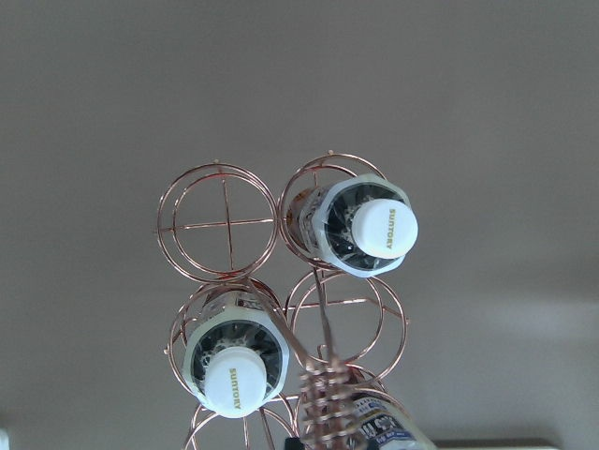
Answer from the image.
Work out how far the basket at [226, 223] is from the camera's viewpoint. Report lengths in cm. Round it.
54 cm.

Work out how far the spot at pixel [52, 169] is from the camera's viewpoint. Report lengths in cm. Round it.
54 cm.

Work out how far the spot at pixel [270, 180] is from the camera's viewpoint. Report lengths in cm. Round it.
54 cm.

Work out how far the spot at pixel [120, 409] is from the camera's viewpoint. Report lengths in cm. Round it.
54 cm.

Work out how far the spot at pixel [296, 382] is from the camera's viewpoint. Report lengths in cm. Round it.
54 cm.

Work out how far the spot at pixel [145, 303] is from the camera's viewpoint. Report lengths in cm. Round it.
54 cm.

